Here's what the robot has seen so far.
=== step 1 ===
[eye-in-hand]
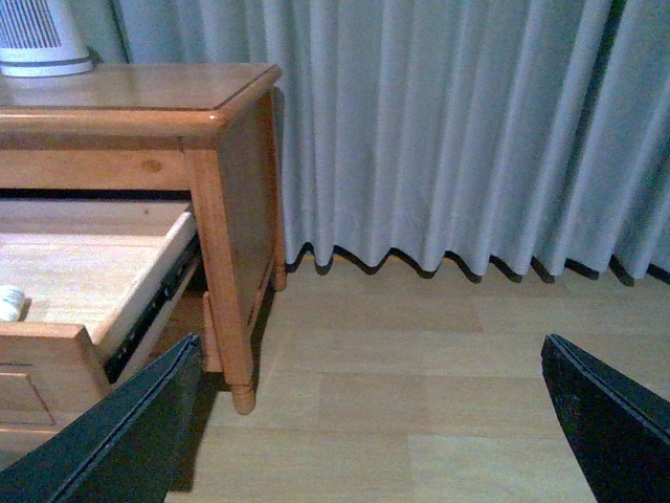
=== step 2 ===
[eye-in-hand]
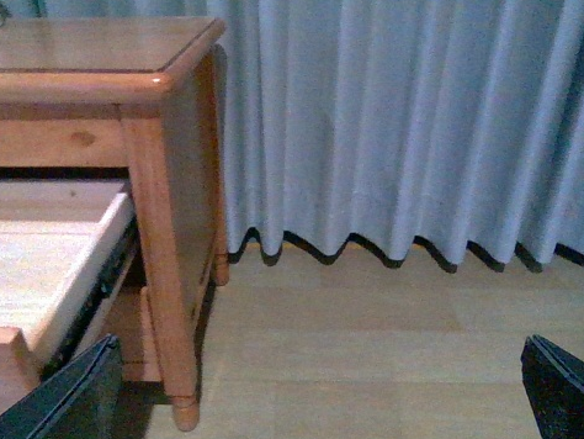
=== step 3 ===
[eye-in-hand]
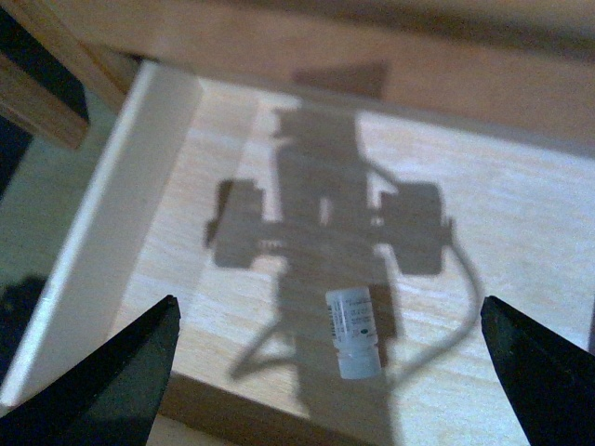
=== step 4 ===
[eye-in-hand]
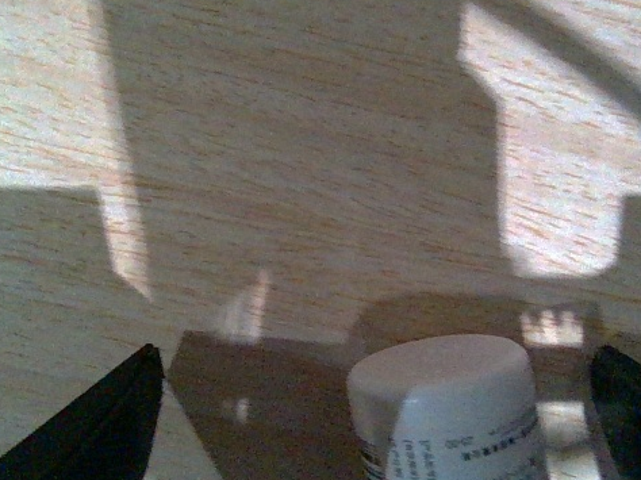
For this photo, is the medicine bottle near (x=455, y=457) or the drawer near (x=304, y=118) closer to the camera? Of the medicine bottle near (x=455, y=457) and the drawer near (x=304, y=118), the lower depth value goes to the medicine bottle.
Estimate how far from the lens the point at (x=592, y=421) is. From the viewpoint of this photo, the point at (x=592, y=421) is 4.0 inches away.
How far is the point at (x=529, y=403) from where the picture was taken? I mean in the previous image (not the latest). Measured from the camera, the point at (x=529, y=403) is 3.3 inches away.
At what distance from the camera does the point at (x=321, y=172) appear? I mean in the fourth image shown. The camera sees the point at (x=321, y=172) at a depth of 4.0 inches.
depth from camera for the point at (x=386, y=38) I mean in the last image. The point at (x=386, y=38) has a depth from the camera of 4.0 inches.
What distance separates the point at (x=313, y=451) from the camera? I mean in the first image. From the lens, the point at (x=313, y=451) is about 25.6 inches away.
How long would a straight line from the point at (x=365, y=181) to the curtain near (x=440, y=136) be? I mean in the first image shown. The point at (x=365, y=181) and the curtain near (x=440, y=136) sit about 7.3 inches from each other.
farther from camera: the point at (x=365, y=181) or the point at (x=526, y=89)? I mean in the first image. As for the point at (x=365, y=181) and the point at (x=526, y=89), the farther away is the point at (x=365, y=181).
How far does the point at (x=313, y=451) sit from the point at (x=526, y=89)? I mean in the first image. Measured point to point, the point at (x=526, y=89) and the point at (x=313, y=451) are 30.0 inches apart.
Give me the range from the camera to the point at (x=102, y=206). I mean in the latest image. The z-distance from the camera to the point at (x=102, y=206) is 4.2 inches.
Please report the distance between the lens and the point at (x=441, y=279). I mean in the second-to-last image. The distance from the camera to the point at (x=441, y=279) is 10.3 inches.
